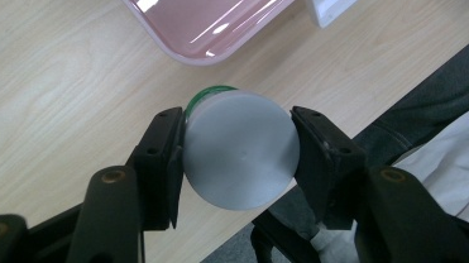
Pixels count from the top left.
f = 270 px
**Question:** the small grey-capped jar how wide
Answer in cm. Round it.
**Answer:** 4

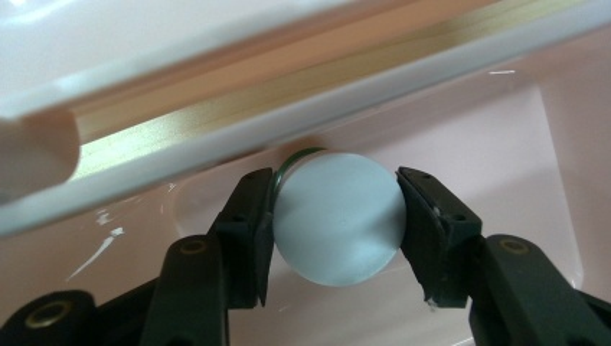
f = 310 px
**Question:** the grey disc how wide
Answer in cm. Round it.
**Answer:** 4

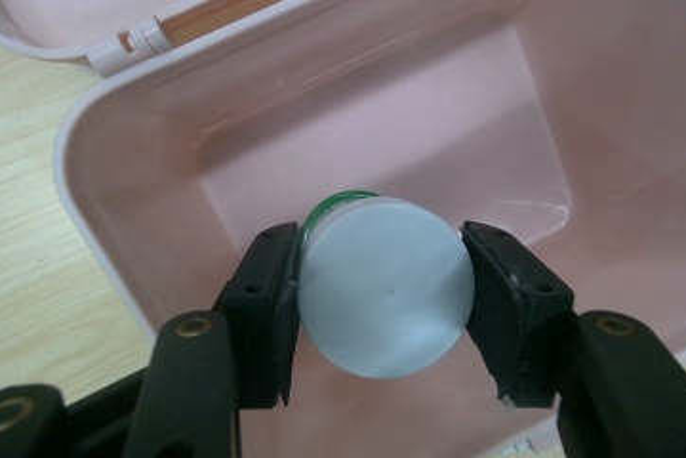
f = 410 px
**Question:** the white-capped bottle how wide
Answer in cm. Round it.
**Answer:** 4

